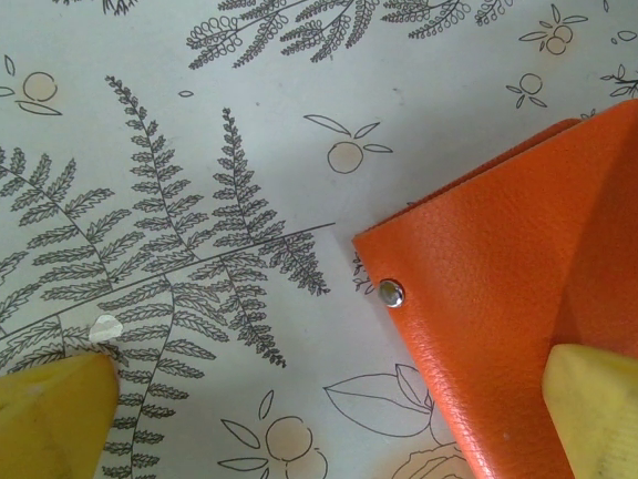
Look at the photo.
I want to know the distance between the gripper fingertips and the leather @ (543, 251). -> approx 0.05 m
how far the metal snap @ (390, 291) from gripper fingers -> roughly 0.02 m
